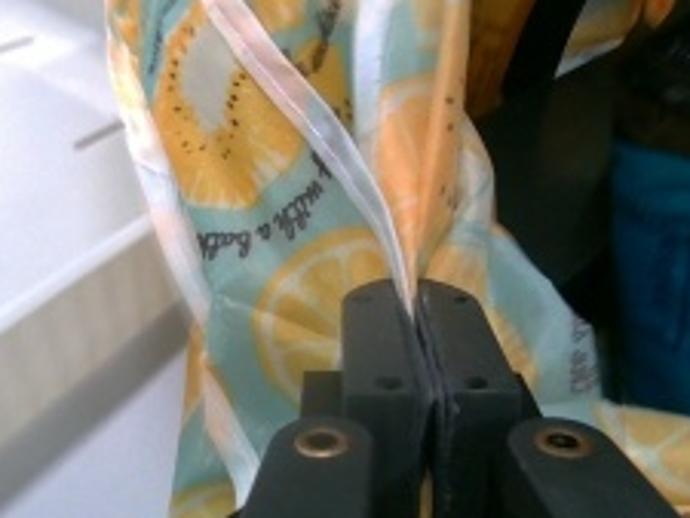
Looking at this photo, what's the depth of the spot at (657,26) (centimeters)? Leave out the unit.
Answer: 11.2
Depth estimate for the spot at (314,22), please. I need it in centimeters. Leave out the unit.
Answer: 13.2
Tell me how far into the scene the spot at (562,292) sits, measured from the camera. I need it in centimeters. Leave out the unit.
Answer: 13.9
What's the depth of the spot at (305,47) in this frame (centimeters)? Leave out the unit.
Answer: 12.9
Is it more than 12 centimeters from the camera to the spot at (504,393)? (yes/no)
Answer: No
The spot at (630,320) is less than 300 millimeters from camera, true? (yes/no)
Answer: Yes
